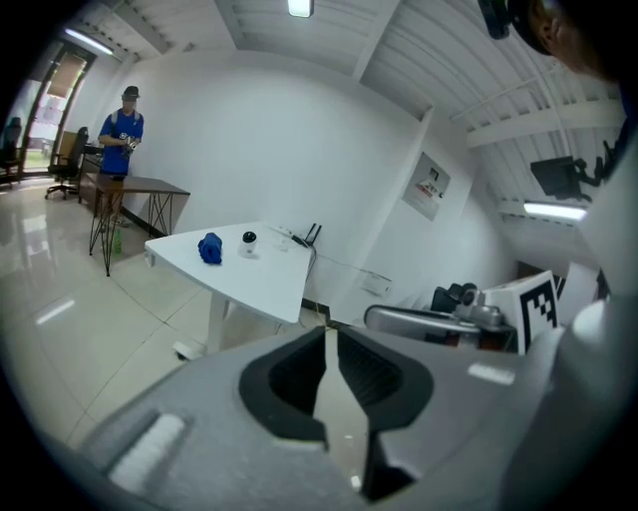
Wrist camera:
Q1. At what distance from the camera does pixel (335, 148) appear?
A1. About 1.32 metres

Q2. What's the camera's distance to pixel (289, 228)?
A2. About 1.51 metres

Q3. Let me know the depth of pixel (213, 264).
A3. About 0.45 metres

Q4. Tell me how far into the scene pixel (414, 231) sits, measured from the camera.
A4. About 1.38 metres

